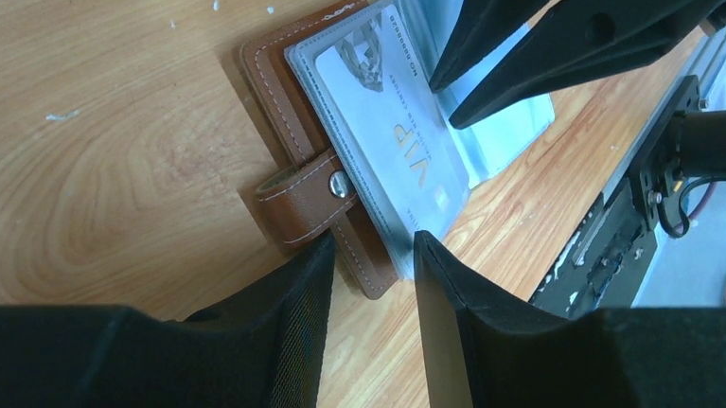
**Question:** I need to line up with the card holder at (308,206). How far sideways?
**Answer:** Left by 2.0 cm

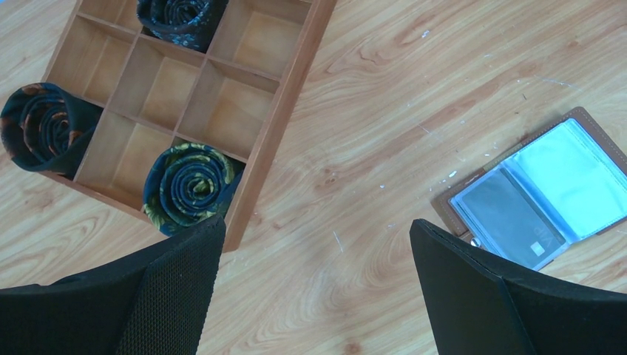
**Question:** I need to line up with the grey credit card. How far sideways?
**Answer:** Right by 17.6 cm

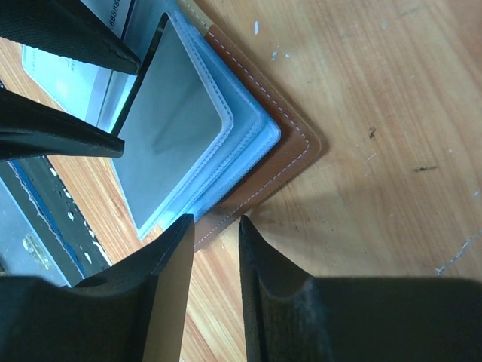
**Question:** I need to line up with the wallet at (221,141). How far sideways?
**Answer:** Right by 0.4 cm

